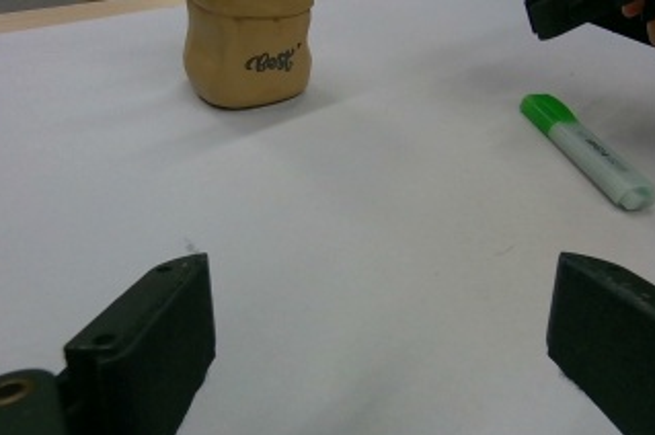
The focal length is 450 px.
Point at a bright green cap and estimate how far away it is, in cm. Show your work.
Position in the image: (541, 107)
Endpoints: (534, 124), (558, 100)
Span in the image = sqrt((558 - 534)^2 + (124 - 100)^2) = 34 px
Actual span ≈ 2.4 cm
Distance from the camera = focal length * actual span / span in the image = 450 * 2.4 / 34 = 31.8 cm
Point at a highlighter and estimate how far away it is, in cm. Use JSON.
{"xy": [627, 187], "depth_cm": 26.1}
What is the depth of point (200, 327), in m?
0.088
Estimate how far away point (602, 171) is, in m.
0.274
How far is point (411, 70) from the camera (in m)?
0.370
